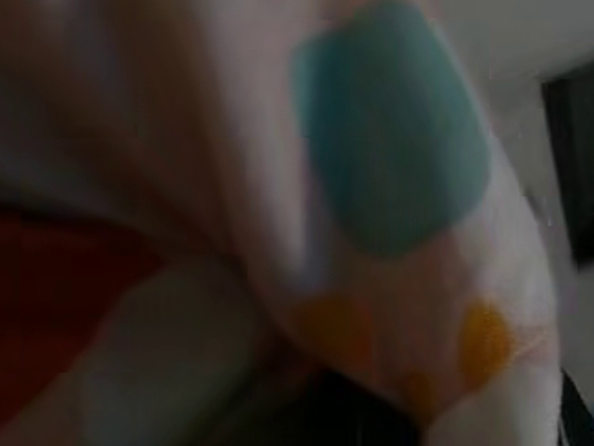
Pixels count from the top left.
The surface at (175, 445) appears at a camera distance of 3.0 inches.
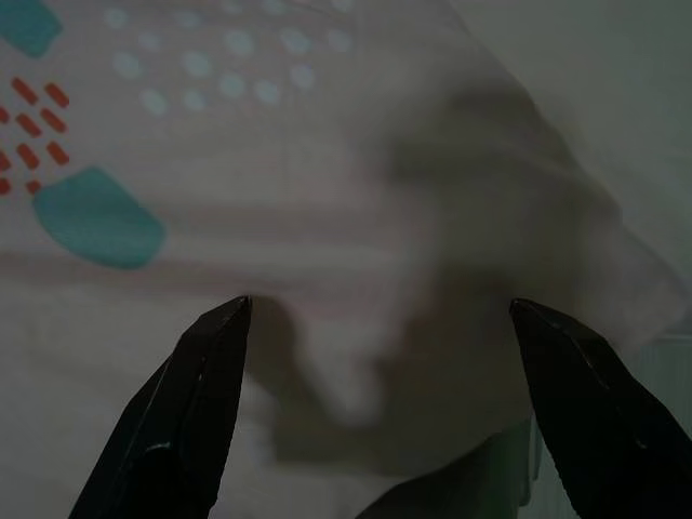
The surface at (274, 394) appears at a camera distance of 5.0 inches.
